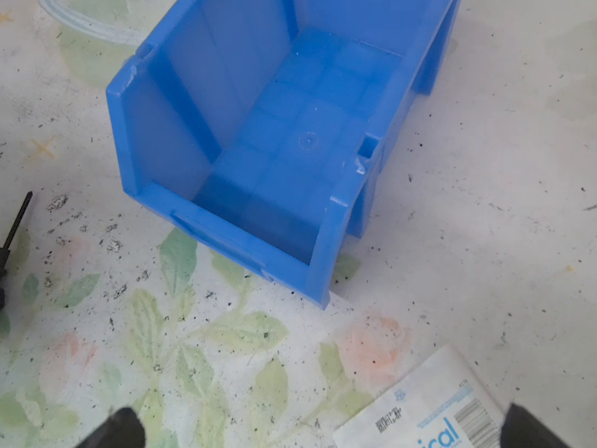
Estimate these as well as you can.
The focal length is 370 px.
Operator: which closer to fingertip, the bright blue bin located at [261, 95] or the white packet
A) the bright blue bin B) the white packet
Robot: B
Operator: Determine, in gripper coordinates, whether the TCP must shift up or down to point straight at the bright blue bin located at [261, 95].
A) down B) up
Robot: B
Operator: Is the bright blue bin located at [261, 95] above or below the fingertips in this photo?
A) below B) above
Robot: B
